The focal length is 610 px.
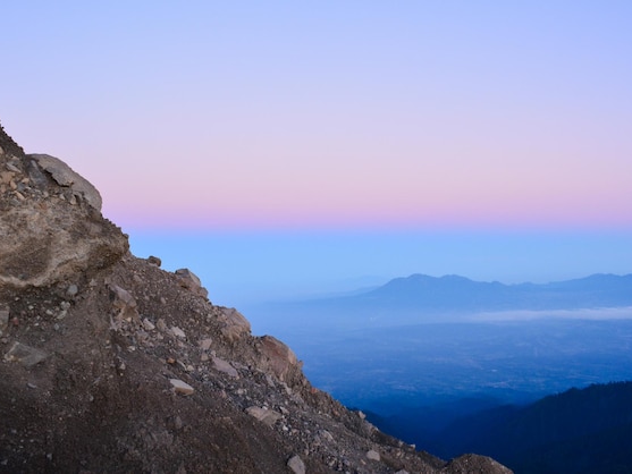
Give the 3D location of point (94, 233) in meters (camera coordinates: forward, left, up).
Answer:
(9.68, 3.52, 0.06)

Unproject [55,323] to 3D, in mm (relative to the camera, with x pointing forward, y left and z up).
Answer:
(9162, 3935, -1309)

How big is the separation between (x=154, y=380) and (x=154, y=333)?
8.99ft

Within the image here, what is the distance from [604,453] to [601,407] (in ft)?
52.5

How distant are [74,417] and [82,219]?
302 centimetres

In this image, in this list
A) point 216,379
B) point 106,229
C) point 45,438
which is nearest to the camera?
point 45,438

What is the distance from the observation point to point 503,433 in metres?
68.9

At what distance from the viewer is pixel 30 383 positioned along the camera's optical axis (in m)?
8.43

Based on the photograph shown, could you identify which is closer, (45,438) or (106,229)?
(45,438)

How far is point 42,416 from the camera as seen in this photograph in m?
8.22

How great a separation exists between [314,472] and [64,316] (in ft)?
16.9

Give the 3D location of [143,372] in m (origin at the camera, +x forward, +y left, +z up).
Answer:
(10.43, 2.95, -2.32)

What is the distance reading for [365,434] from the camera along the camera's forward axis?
53.8 ft

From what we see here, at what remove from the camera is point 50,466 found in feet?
25.6

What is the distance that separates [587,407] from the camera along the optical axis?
67.6 metres

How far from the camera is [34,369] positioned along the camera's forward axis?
28.4ft

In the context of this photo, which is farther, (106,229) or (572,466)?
(572,466)

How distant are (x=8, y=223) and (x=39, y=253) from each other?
1.99 feet

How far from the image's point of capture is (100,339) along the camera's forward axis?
9574 millimetres

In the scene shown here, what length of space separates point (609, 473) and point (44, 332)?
4778cm

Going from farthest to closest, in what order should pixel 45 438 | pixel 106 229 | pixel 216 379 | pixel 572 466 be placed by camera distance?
pixel 572 466 → pixel 216 379 → pixel 106 229 → pixel 45 438

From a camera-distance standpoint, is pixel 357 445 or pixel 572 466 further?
pixel 572 466

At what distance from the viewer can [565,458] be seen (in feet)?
172
